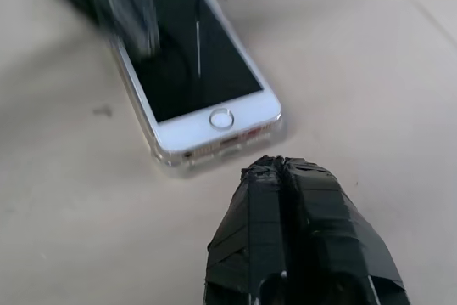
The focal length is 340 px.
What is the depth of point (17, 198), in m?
0.123
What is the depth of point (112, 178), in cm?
13.2
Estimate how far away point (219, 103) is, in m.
0.150
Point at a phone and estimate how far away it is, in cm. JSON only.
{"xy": [204, 104], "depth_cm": 14.8}
